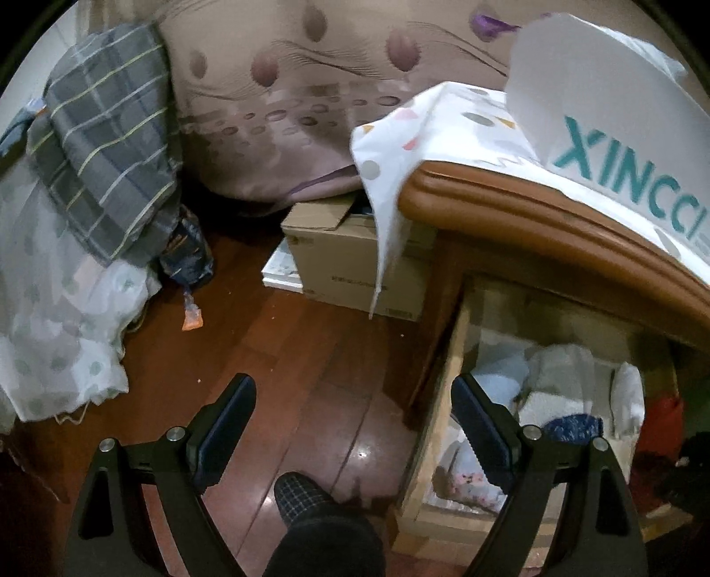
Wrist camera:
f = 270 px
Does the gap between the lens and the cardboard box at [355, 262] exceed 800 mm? no
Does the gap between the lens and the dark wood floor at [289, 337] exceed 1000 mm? no
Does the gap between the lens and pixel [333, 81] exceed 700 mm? no
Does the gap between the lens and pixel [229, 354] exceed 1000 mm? no
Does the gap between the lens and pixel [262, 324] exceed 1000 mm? no
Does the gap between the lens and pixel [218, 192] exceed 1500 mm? no
